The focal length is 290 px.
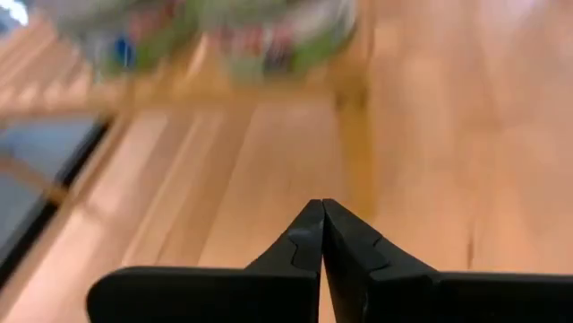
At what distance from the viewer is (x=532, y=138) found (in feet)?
0.900

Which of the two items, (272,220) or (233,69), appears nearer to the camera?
(233,69)

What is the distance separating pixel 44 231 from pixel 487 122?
0.533 meters

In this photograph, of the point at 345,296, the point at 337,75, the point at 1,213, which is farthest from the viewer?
the point at 1,213

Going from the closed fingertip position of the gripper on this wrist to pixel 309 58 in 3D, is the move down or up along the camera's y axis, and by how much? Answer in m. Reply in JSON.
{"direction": "up", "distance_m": 0.081}

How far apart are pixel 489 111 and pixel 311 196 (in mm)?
210

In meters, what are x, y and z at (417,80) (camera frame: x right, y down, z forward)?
(0.161, -0.105, 0.361)

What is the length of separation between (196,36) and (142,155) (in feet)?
0.805

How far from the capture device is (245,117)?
0.400 metres

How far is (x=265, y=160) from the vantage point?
342 millimetres

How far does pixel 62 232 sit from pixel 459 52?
55.0cm

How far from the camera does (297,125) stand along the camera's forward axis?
36.4cm

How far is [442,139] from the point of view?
299 mm

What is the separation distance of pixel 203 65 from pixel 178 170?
20.8 cm

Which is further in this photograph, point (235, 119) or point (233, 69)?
point (235, 119)

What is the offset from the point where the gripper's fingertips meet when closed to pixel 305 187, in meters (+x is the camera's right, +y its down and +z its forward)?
(0.007, 0.005, 0.194)

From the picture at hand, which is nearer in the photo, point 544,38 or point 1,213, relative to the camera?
point 544,38

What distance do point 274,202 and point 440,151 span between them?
17.6cm

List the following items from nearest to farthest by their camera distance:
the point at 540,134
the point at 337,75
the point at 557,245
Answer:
the point at 337,75
the point at 557,245
the point at 540,134

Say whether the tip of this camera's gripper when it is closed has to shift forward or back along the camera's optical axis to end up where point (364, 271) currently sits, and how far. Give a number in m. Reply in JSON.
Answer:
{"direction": "back", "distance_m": 0.051}

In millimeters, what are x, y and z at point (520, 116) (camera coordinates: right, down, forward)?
(236, -49, 292)

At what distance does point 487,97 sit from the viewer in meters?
0.318

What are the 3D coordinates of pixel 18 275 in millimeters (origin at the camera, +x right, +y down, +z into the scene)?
(-309, 127, 328)

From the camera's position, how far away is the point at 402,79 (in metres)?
0.369

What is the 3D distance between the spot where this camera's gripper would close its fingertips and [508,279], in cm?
7.6

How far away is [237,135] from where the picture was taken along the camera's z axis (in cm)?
38.1

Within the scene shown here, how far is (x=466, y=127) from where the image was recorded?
0.984 ft
